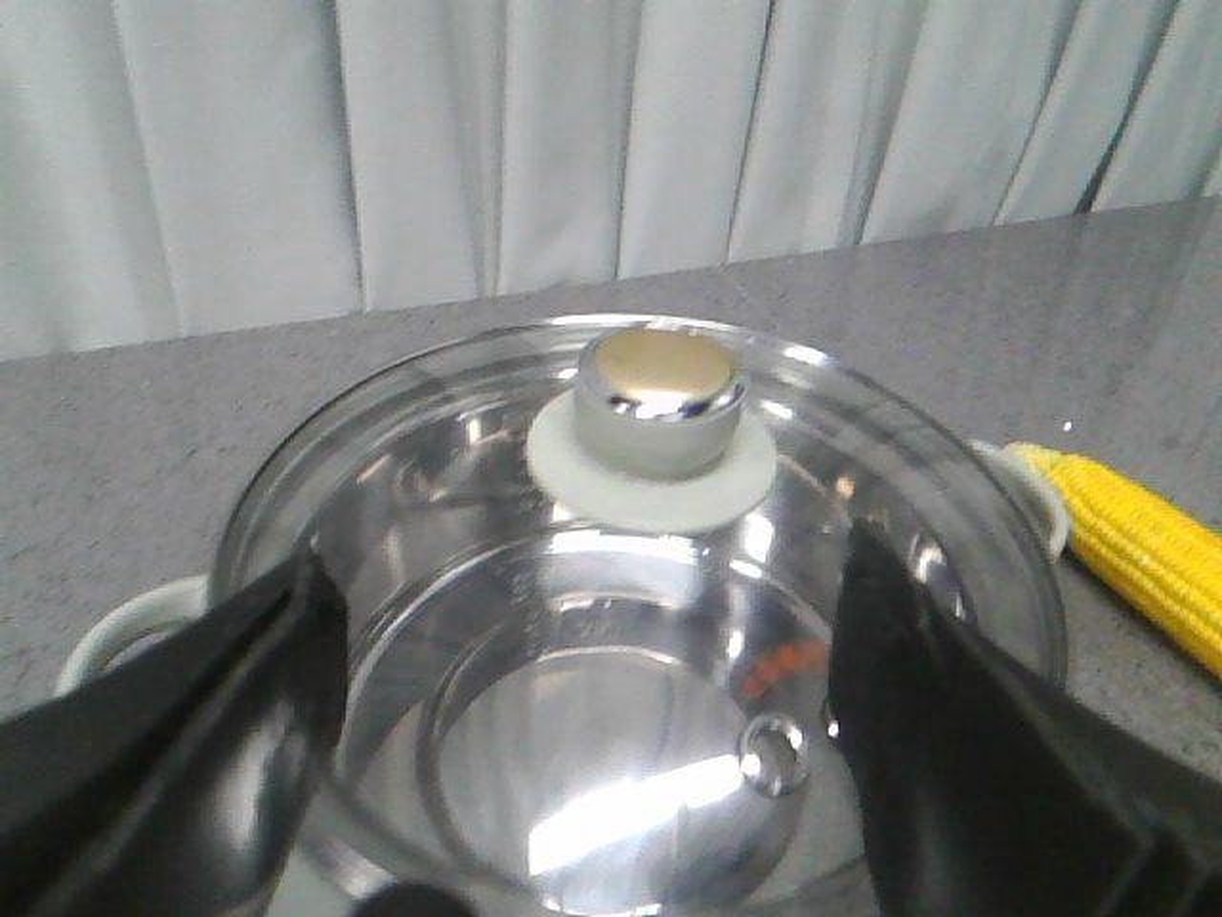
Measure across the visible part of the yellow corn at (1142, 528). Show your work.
Real size ≈ 4.8 cm
Edge pixels: (1101, 578), (1166, 500)
Apparent size = √((1166 − 1101)² + (578 − 500)²) = 102 px
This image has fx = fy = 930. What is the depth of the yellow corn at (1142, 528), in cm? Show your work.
Distance from the camera = focal length × real size / apparent size = 930 × 4.8 / 102 = 43.8 cm
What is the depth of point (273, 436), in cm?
52.8
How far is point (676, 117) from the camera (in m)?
0.651
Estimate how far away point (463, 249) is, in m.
0.647
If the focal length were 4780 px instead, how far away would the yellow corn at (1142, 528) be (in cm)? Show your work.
Distance from the camera = focal length × real size / apparent size = 4780 × 4.8 / 102 = 224.9 cm
